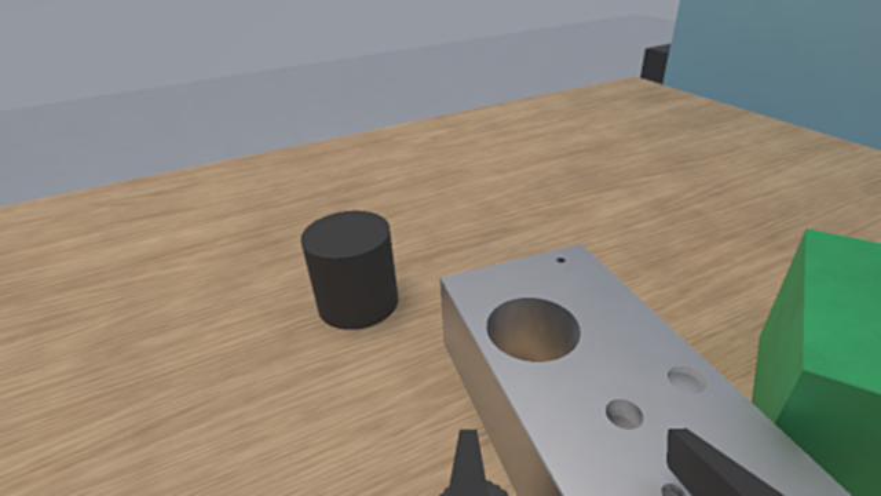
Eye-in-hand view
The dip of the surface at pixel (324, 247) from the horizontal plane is 0°.
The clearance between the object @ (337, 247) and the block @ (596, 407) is 4 centimeters.
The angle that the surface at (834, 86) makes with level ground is 90°.
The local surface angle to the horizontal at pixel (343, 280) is 90°.
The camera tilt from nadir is 56°.
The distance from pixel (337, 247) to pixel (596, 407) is 15 centimeters.
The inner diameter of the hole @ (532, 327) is 4 centimeters.
